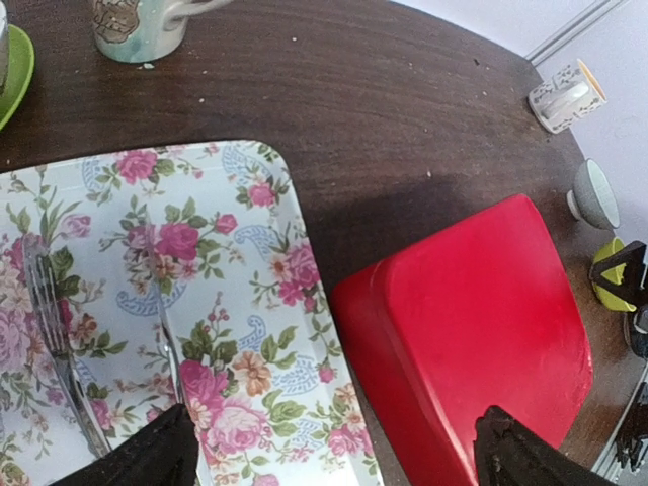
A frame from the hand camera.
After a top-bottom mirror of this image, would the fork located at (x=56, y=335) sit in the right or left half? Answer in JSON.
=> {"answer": "left"}
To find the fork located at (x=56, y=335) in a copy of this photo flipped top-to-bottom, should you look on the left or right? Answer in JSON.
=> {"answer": "left"}
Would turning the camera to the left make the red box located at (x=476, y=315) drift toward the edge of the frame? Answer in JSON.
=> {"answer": "yes"}
